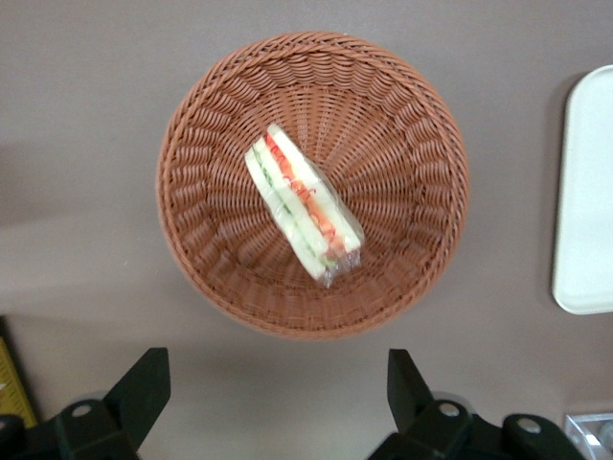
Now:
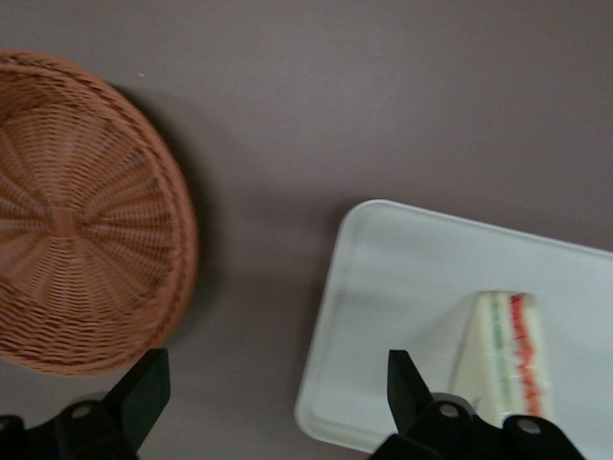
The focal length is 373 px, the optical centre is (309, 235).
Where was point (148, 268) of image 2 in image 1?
[394, 212]
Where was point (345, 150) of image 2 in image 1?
[555, 32]
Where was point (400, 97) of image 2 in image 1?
out of view
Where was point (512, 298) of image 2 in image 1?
out of view
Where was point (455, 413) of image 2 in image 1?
on the gripper
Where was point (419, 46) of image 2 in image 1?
out of view
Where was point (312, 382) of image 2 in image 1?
[561, 265]
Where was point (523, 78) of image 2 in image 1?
out of view
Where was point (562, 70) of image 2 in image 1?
out of view
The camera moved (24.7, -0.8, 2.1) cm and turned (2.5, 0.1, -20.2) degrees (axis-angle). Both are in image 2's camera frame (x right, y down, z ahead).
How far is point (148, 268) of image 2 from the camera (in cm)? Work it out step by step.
In image 1: (394, 212)
Lens distortion: small
With the camera's turn undone = (394, 212) rotated by (-2.5, -0.1, 20.2) degrees = (393, 259)
Disparity in x = 393 - 148 = 245 px
Pixels from centre = 393 - 309 = 84 px
Depth = (focal length * move right - pixels from centre * move ahead) / disparity = (373 * 24.7 - 84 * 2.1) / 245 = (9213.1 - 176.4) / 245 = 9036.7 / 245 = 36.9 cm
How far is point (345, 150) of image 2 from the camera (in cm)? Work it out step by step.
In image 1: (555, 32)
Lens distortion: small
With the camera's turn undone = (555, 32) rotated by (-2.5, -0.1, 20.2) degrees = (601, 147)
Disparity in x = 601 - 345 = 256 px
Pixels from centre = 601 - 309 = 292 px
Depth = (focal length * move right - pixels from centre * move ahead) / disparity = (373 * 24.7 - 292 * 2.1) / 256 = (9213.1 - 613.2) / 256 = 8599.9 / 256 = 33.6 cm
